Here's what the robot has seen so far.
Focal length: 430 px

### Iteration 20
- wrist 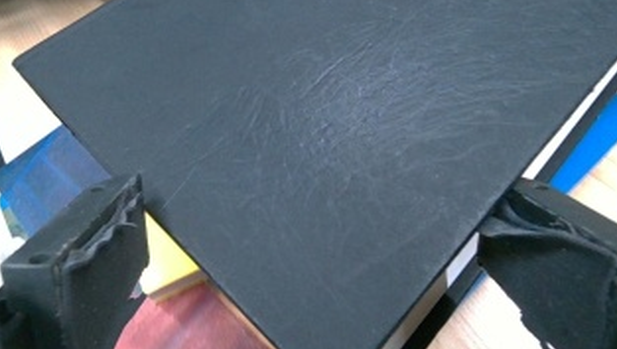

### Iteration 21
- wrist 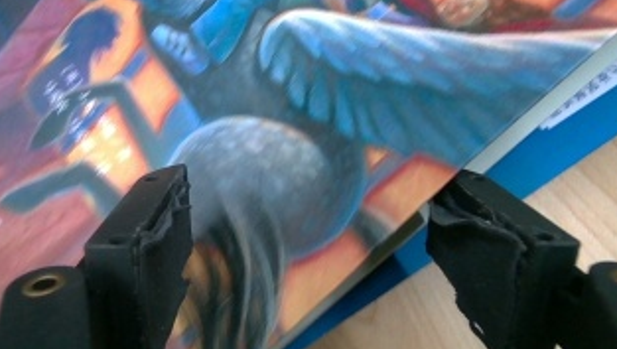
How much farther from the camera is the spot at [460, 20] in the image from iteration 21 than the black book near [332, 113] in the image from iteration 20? 0.026 meters
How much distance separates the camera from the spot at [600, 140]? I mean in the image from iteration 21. 0.135 meters

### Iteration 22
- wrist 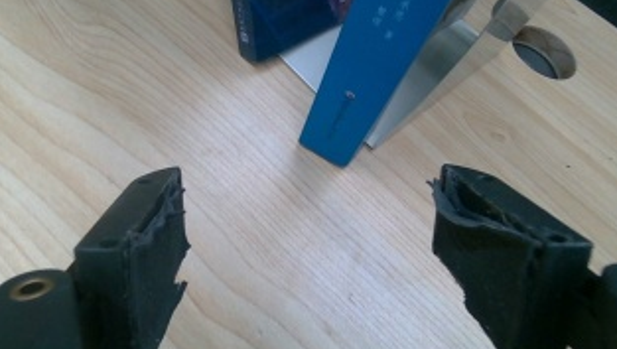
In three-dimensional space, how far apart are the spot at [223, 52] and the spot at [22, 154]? 0.113 meters
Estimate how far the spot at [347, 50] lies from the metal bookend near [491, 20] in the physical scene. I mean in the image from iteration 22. 0.065 meters
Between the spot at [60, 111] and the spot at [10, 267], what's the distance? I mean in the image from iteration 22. 0.073 meters
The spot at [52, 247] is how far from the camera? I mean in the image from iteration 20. 0.060 meters
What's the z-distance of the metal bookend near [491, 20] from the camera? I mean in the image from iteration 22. 0.181 meters
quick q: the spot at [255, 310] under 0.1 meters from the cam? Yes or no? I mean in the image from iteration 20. Yes
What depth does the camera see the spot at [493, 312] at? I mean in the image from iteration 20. 0.181 meters
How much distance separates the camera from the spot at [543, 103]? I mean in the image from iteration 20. 0.096 meters
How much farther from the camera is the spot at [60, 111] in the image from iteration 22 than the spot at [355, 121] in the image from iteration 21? 0.074 meters
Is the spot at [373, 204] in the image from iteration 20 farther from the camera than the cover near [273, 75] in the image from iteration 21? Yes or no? No
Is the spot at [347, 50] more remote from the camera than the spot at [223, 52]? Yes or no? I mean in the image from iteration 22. No
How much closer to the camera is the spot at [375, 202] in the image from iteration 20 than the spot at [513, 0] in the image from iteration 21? 0.038 meters
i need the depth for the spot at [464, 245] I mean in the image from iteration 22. 0.089 meters
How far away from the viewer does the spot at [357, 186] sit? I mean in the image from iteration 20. 0.088 meters
